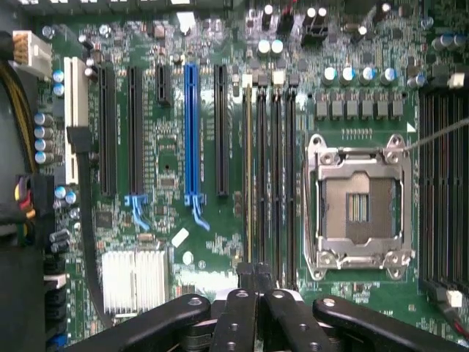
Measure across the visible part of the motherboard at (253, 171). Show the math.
Physical size ≈ 27.3 cm
Edges: (41, 172), (421, 171)
Apparent size = √((421 − 41)² + (172 − 171)²) = 380 px
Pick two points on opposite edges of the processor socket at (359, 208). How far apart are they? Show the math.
Physical size ≈ 8.3 cm
Edges: (359, 148), (359, 268)
Apparent size = 268 − 148 = 120 px
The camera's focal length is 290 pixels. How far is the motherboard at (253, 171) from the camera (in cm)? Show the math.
Distance = focal length × physical size ÷ apparent size = 290 × 27.3 ÷ 380 = 20.8 cm
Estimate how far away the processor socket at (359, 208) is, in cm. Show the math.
Distance = focal length × physical size ÷ apparent size = 290 × 8.3 ÷ 120 = 20.1 cm
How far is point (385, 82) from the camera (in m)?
0.199
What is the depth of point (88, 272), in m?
0.205
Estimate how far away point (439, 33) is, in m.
0.201
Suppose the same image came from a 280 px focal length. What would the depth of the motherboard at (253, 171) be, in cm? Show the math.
Distance = focal length × physical size ÷ apparent size = 280 × 27.3 ÷ 380 = 20.1 cm
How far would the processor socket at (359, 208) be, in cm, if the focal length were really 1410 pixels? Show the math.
Distance = focal length × physical size ÷ apparent size = 1410 × 8.3 ÷ 120 = 97.5 cm
